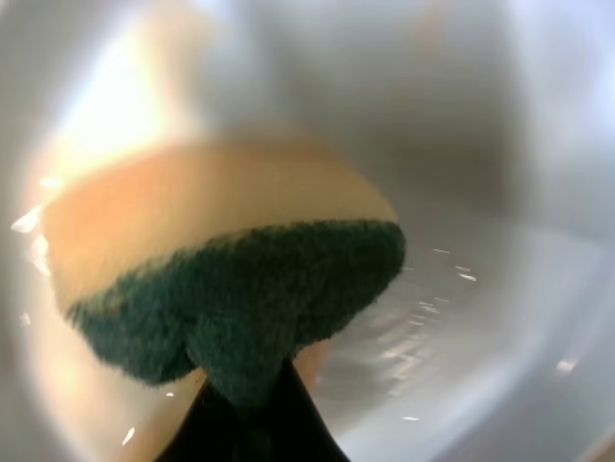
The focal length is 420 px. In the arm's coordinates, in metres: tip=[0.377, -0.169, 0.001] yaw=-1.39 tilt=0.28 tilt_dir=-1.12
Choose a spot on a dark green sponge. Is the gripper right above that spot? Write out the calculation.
Dark green sponge: at (219, 309)
Spot straight below the gripper: (251, 379)
Offset right in the image ~ -0.007 m
Offset up in the image ~ 0.022 m
Image right, in the arm's axes = (cos(yaw), sin(yaw)) = (cos(-1.39), sin(-1.39)) = (0.180, -0.984)
Image up, in the arm's axes = (-sin(yaw), cos(yaw)) = (0.984, 0.180)
Move = offset right * image right + offset up * image up = -0.007 * (0.180, -0.984) + 0.022 * (0.984, 0.180) = (0.020, 0.011) m
New position = tip + move = (0.377, -0.169) + (0.020, 0.011) = (0.397, -0.158) m
Distance to move = sqrt(0.020**2 + 0.011**2) = 0.023 m
Lined up (within 0.02 m)? 0.023 >= 0.02, so no
